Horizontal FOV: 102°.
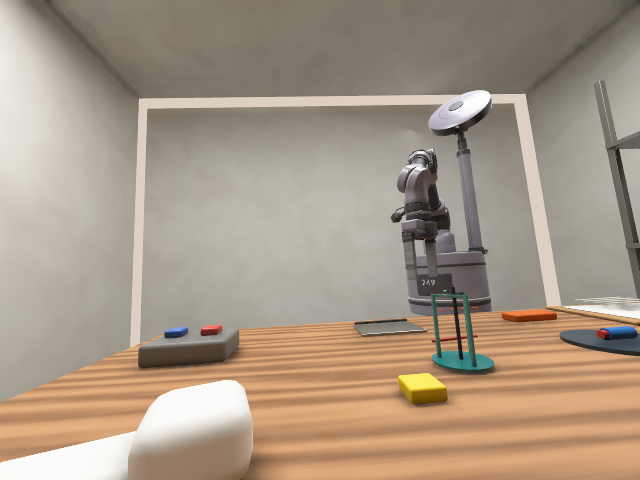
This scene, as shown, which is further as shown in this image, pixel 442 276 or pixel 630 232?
pixel 630 232

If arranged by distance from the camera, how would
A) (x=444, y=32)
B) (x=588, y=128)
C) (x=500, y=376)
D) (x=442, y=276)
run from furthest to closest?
(x=588, y=128)
(x=444, y=32)
(x=442, y=276)
(x=500, y=376)

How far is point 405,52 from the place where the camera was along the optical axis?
2.136 metres

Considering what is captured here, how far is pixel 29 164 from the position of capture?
4.778 feet

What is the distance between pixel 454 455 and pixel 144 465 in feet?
0.853

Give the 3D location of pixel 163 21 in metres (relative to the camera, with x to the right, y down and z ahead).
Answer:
(-1.071, -1.495, 1.771)

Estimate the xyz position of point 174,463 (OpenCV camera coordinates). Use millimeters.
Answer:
(-104, 160, 185)

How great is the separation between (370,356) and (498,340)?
0.312 metres

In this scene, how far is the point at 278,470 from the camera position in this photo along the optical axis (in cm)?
23.6

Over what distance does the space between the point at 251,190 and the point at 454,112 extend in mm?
1945

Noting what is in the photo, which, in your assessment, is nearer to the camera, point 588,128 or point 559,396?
point 559,396

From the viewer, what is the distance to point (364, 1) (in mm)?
1713

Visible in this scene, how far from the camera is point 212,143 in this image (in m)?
2.669

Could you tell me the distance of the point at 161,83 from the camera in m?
2.323

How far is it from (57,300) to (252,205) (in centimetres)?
155.6

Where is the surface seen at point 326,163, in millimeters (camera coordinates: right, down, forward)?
(68, -801, 2711)

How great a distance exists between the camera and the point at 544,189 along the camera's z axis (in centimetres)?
258.6

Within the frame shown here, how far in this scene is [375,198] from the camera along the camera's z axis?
269.2 cm

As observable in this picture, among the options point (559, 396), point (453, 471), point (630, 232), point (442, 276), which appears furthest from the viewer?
point (630, 232)

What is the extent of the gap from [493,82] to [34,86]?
3587 mm

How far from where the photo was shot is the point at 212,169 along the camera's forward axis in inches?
103.66

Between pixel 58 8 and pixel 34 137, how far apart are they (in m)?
0.901
